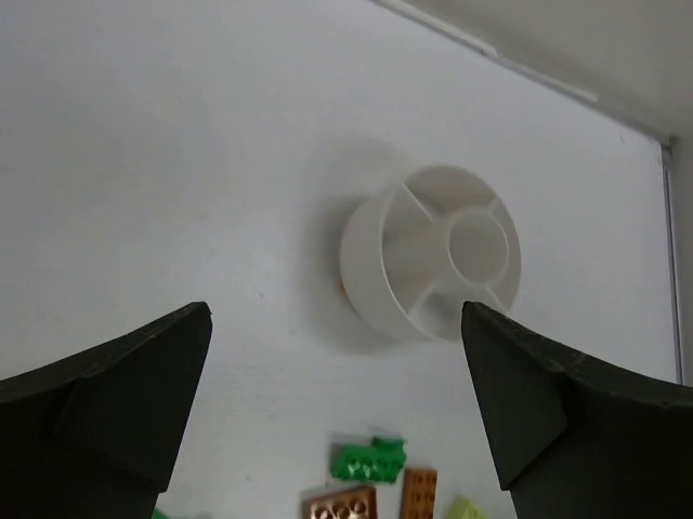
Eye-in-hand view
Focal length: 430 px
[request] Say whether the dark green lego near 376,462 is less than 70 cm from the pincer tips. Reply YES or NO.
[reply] YES
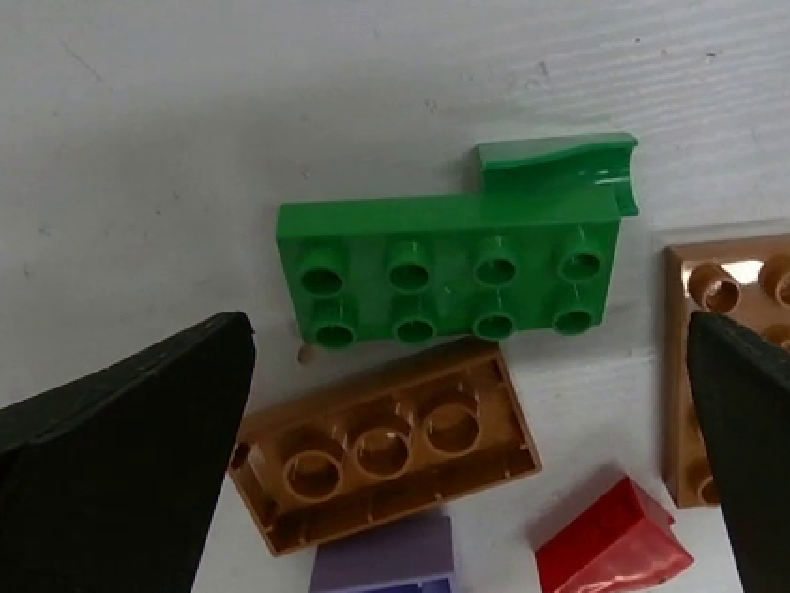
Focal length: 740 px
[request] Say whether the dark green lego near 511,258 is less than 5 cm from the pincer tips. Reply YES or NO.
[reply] YES
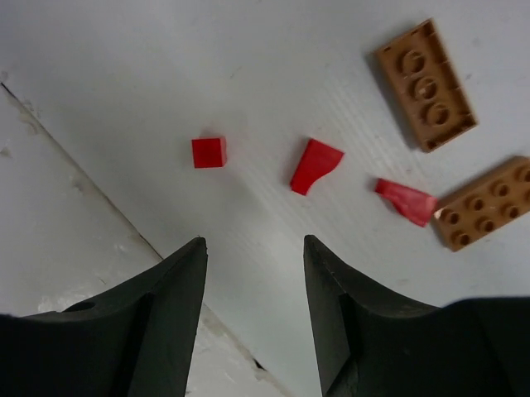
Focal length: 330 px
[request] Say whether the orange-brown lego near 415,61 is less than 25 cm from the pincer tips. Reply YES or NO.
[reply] YES
